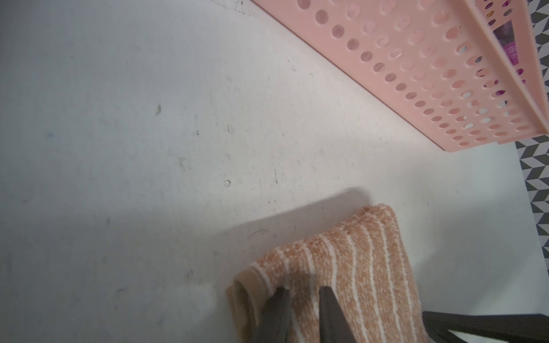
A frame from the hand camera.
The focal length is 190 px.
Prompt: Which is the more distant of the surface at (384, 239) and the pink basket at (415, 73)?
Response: The pink basket at (415, 73).

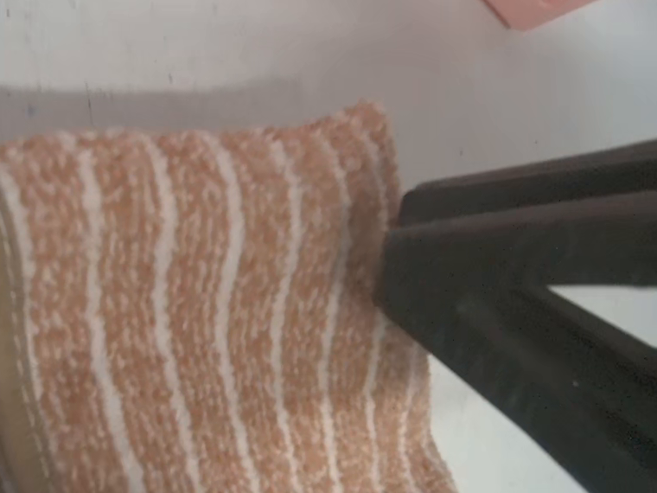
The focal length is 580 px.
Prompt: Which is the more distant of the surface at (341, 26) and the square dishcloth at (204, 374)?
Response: The surface at (341, 26).

